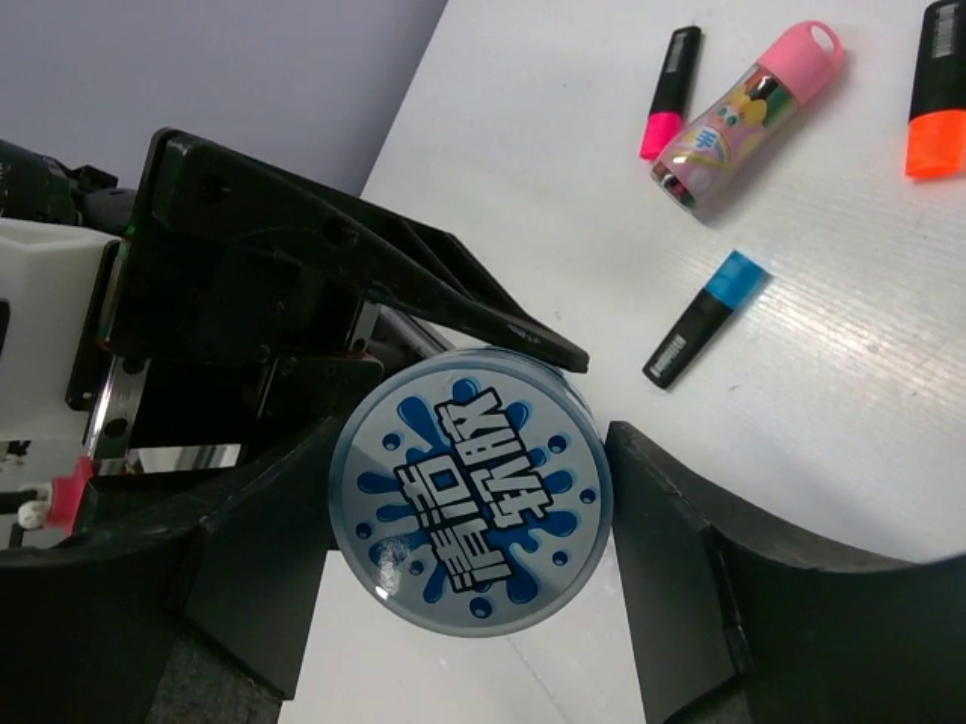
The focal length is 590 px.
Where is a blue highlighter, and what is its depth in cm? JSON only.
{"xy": [740, 278], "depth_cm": 38.7}
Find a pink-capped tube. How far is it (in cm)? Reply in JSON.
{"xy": [699, 162], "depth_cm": 39.0}
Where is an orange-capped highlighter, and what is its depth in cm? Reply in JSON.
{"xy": [938, 113], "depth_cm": 32.3}
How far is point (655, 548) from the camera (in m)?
0.10
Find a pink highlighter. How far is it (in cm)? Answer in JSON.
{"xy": [669, 106], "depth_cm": 44.7}
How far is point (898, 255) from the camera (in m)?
0.34
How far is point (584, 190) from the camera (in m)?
0.51
